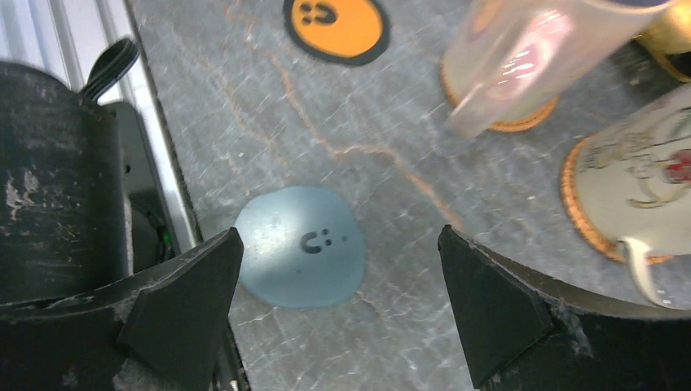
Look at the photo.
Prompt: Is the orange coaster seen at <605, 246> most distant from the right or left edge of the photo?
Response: left

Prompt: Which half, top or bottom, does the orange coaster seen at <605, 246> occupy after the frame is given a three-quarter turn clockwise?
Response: top

